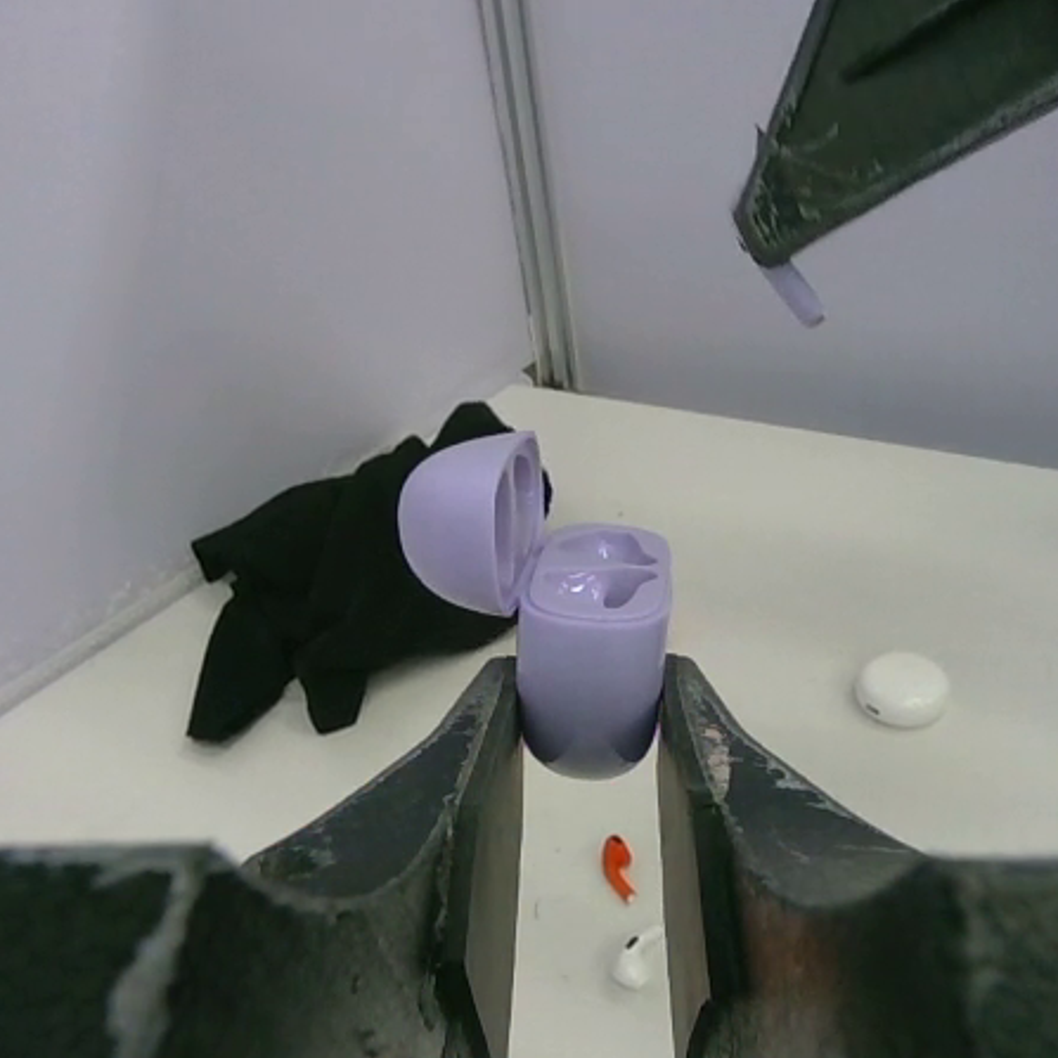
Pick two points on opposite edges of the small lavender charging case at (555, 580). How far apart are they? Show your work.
True size: about 4.7 cm
Edges: (466, 442), (654, 732)
Size in pixels = sqrt((654 - 466)^2 + (732 - 442)^2) = 346 px
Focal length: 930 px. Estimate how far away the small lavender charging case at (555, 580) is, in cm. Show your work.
Depth = focal length * true size / size in pixels = 930 * 4.7 / 346 = 12.6 cm
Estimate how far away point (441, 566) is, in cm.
12.1
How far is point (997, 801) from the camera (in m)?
0.445
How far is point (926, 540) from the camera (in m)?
0.636
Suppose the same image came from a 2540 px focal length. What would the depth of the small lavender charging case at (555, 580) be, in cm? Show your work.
Depth = focal length * true size / size in pixels = 2540 * 4.7 / 346 = 34.5 cm
